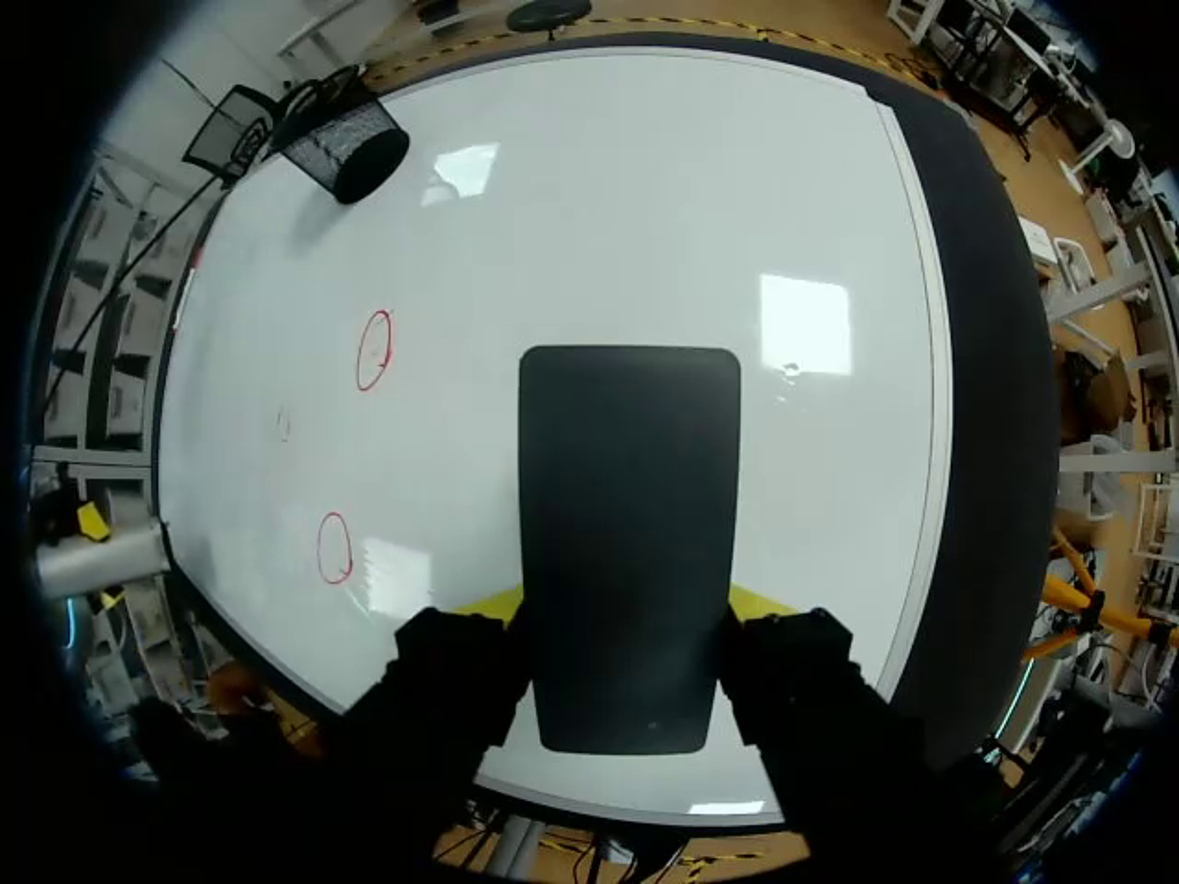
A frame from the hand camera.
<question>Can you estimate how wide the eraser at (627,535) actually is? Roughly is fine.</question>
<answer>Approximately 5 centimeters.</answer>
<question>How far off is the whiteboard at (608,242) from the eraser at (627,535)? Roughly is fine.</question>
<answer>Roughly 17 centimeters in a straight line.</answer>
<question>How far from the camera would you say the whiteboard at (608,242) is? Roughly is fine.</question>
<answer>Approximately 19 centimeters.</answer>
